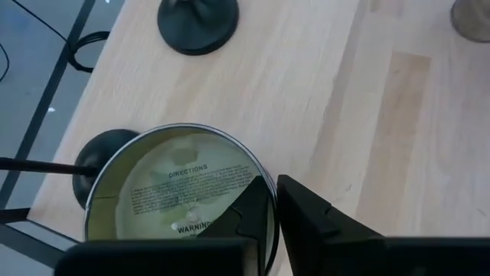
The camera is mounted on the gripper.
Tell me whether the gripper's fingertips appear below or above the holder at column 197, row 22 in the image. Below
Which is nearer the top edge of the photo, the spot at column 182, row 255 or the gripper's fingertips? The gripper's fingertips
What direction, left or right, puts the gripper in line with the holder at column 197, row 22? left
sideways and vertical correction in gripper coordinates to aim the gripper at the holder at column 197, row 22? Left: 4.9 centimetres, then up: 7.6 centimetres
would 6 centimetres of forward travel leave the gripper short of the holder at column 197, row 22 Yes
